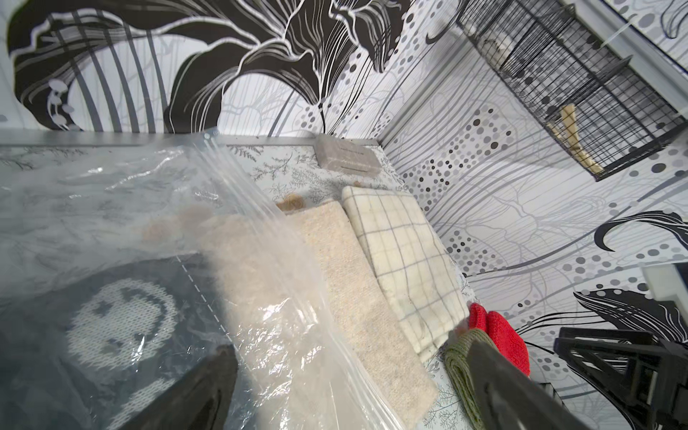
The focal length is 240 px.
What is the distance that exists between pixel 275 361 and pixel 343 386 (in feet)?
0.273

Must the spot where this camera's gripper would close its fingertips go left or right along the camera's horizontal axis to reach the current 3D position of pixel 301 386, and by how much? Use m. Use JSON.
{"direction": "left", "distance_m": 0.047}

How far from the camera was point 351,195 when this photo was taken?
42.5 cm

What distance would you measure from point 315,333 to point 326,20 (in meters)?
0.399

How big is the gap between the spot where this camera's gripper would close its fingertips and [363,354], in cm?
23.7

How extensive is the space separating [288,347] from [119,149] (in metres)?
0.296

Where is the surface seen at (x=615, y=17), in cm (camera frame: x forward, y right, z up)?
(41.1, 45.4, 31.7)

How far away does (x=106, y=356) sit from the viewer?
0.175 m

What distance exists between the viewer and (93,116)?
288 millimetres

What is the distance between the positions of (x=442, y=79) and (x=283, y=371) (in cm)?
66.5

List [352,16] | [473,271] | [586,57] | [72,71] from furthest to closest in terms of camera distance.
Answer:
[473,271] > [586,57] > [352,16] > [72,71]

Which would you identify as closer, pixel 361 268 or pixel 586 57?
pixel 361 268

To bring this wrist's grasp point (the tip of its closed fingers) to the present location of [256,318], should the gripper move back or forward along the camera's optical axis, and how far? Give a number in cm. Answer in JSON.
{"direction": "forward", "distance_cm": 15.3}

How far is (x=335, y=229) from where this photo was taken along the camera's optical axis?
36.6 centimetres

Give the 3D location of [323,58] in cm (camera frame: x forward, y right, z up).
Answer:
(40.2, -4.2, 24.5)

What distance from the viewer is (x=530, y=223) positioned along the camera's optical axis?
557mm

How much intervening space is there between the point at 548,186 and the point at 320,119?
0.511 metres

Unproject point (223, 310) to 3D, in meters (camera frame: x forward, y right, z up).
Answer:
(0.235, -0.122, -0.086)

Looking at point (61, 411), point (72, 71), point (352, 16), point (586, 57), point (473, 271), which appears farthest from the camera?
point (473, 271)

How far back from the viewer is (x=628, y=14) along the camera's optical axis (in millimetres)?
417

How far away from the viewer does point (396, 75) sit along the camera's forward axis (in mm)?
535

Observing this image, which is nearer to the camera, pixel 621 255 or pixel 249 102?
pixel 249 102

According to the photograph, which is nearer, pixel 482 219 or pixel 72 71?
pixel 72 71

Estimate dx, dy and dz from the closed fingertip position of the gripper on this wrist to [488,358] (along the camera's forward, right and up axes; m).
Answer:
(-0.011, 0.049, 0.004)

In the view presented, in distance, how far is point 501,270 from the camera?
0.614 metres

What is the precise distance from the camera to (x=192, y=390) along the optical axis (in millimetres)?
71

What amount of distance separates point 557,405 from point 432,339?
34.5 cm
